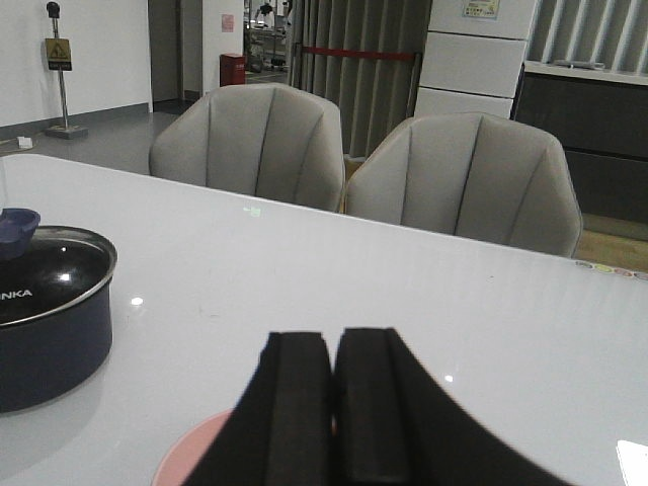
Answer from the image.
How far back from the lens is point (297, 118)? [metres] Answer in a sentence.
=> Seen from the camera, point (297, 118) lies at a depth of 1.154 metres.
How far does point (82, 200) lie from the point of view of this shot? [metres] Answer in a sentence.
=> The distance from the camera to point (82, 200) is 0.854 metres.
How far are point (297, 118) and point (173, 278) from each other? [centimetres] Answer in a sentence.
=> The vector from point (297, 118) to point (173, 278) has a length of 62.4 centimetres.
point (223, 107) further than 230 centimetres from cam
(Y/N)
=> N
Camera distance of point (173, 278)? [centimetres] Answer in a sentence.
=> Along the camera's viewing axis, point (173, 278) is 63.6 centimetres out.
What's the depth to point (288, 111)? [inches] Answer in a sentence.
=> In this image, the depth of point (288, 111) is roughly 46.0 inches.
